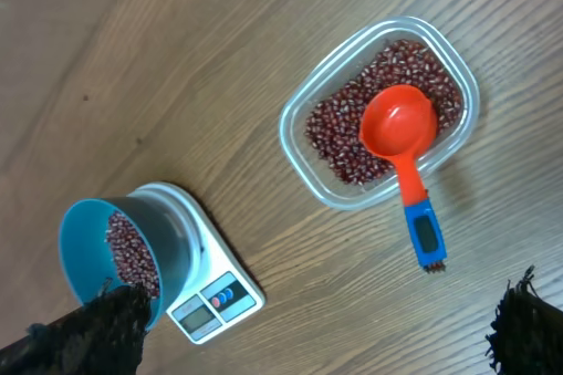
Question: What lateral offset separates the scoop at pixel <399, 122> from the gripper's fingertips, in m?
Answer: Roughly 0.062 m right for the scoop at pixel <399, 122>.

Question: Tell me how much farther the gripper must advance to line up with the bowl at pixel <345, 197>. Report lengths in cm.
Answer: It's 20.4 cm.

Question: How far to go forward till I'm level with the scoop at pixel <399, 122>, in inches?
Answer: 9.1 in from the fingertips.

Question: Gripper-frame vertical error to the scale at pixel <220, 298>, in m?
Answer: The TCP, moving up or down in the gripper's own frame to center on the scale at pixel <220, 298>, needs to go 0.267 m down.

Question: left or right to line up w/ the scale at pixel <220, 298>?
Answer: Looks like left.

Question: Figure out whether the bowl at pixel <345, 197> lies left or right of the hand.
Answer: Right!

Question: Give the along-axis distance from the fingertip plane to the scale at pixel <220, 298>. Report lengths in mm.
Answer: Around 282 mm to go.

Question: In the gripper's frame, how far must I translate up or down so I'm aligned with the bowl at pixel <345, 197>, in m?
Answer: The gripper's vertical error to the bowl at pixel <345, 197>, expressed in its own frame, is 0.077 m down.

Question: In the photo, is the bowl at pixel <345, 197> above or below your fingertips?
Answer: In the photo, the bowl at pixel <345, 197> is above the fingertips.

